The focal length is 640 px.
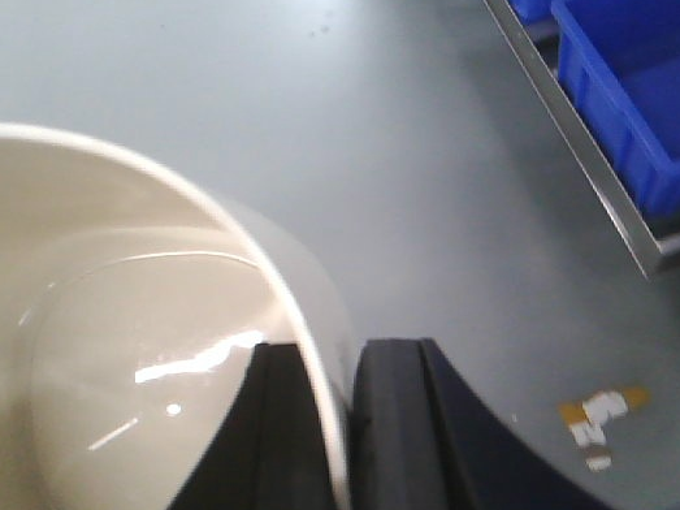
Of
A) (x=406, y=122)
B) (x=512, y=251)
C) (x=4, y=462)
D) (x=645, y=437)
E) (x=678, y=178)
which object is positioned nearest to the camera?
(x=4, y=462)

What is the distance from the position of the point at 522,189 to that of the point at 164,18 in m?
1.054

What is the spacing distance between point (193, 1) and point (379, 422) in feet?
5.906

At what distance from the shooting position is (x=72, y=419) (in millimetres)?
180

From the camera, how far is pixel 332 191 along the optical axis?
1.298m

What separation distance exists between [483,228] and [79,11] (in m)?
1.281

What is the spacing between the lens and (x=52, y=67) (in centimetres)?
162.4

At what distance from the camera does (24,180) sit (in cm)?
13.9

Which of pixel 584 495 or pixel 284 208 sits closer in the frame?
pixel 584 495

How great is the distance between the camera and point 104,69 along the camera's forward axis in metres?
1.592

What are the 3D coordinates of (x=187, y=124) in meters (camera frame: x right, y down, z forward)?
(-0.347, -0.299, 1.454)

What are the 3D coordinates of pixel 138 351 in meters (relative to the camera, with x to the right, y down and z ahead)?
(-0.056, 0.027, 0.182)

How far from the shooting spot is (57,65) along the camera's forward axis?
1625 mm

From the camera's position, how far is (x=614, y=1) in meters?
1.081

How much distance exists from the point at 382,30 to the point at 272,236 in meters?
1.534

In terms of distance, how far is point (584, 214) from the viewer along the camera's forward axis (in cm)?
118.9

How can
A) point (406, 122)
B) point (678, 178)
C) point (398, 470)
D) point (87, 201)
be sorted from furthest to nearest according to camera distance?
point (406, 122) → point (678, 178) → point (87, 201) → point (398, 470)

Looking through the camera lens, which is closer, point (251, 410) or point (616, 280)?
point (251, 410)

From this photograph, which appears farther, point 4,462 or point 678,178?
point 678,178

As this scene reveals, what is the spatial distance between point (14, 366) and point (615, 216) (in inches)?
35.22

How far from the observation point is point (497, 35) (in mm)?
1474

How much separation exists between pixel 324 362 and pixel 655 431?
40.86 inches

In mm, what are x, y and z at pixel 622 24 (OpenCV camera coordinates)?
(502, -411, 1126)
